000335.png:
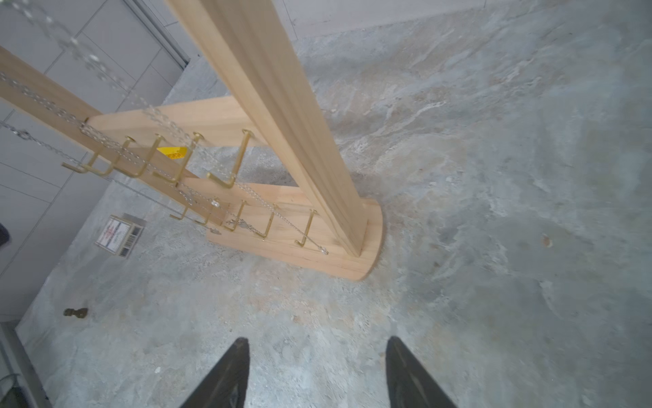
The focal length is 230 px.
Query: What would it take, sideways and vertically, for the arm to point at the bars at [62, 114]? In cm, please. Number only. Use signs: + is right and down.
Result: -20, -7
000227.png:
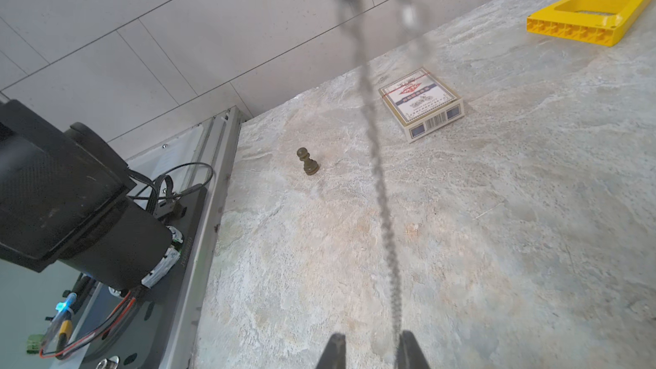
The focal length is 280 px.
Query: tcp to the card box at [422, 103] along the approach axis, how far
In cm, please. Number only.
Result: 23
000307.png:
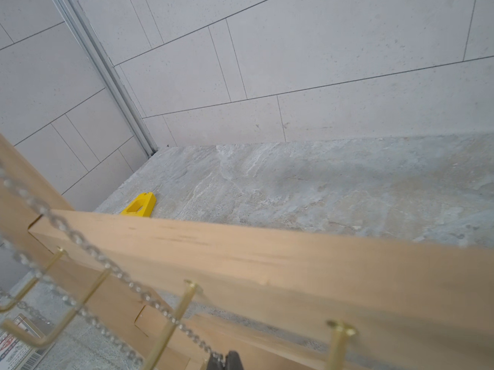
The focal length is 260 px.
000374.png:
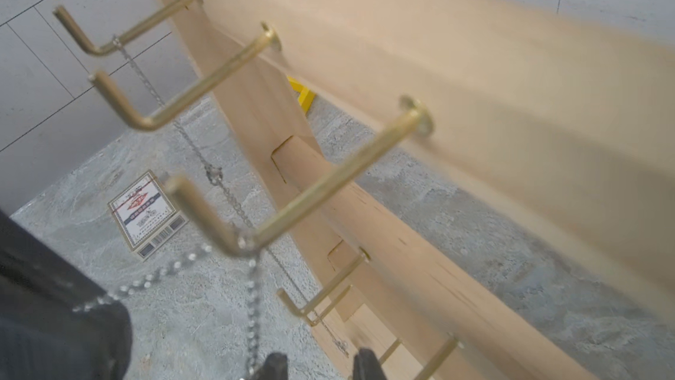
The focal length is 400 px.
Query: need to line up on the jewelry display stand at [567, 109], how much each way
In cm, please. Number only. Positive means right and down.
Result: 2, -7
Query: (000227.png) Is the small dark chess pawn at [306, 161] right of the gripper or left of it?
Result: left
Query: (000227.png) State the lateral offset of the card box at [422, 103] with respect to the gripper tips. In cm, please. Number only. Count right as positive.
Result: 5
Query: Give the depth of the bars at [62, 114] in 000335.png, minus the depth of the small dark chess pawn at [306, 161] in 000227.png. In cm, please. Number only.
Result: -12
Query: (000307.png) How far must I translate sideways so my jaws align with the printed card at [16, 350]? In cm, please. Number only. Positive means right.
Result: -27
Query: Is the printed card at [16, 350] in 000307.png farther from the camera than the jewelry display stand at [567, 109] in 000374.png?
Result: Yes.
